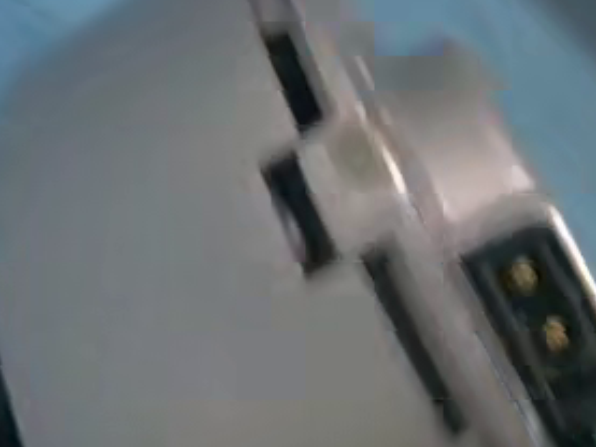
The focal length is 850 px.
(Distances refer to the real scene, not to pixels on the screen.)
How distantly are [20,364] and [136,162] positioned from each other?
0.062 feet

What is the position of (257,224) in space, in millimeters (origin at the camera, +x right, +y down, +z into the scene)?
(-3, 0, 68)

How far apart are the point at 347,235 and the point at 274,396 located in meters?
0.013

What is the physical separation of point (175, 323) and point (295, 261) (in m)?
0.011

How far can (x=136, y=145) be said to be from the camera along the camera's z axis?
0.073 m

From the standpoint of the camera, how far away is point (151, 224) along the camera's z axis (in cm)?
7.0

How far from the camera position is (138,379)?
0.066m

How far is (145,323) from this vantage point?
67mm

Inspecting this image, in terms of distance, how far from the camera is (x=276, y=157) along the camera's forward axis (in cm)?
6.9

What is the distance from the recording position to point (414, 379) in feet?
0.206

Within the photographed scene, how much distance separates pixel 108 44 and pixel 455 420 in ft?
0.154

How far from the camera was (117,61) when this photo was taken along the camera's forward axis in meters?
0.079

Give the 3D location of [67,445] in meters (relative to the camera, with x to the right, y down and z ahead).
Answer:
(-0.017, 0.017, 0.064)

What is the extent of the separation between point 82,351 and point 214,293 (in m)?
0.011

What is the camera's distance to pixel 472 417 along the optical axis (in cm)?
6.3

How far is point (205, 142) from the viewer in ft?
0.234

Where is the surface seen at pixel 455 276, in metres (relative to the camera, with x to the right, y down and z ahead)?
(0.012, 0.004, 0.066)
